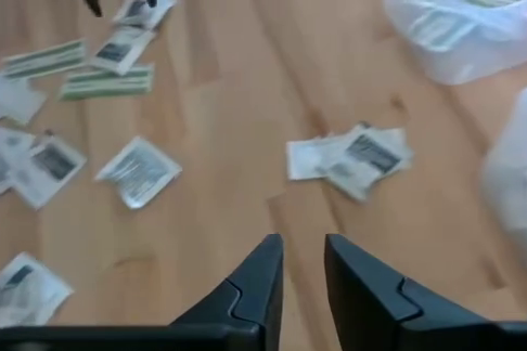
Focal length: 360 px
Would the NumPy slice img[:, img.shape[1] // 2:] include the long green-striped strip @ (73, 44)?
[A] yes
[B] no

[B]

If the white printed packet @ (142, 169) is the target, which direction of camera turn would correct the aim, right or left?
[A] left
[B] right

[A]

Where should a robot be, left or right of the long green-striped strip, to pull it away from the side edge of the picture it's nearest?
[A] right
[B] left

[A]

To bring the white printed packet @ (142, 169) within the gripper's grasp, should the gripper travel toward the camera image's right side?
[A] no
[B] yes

[A]

